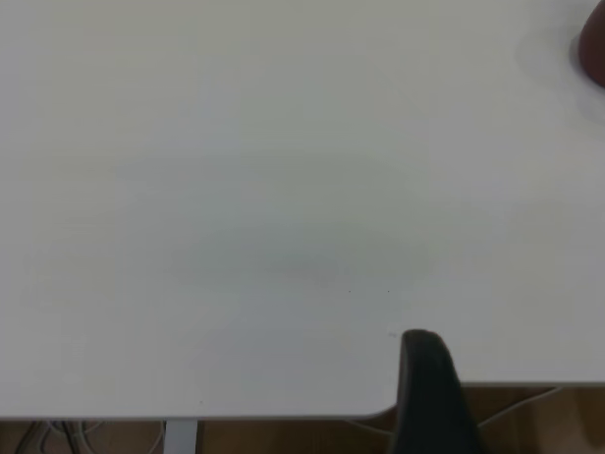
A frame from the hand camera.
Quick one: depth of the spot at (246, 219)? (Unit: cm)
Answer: About 52.5 centimetres
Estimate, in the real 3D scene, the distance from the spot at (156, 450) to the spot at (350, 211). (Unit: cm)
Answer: About 99.4 centimetres
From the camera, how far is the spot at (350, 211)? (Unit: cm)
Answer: About 53.0 centimetres
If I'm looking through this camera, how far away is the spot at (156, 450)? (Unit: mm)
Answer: About 1312 millimetres
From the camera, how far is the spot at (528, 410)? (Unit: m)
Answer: About 1.321 metres
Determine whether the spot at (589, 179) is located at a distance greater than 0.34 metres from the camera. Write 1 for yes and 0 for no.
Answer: 1
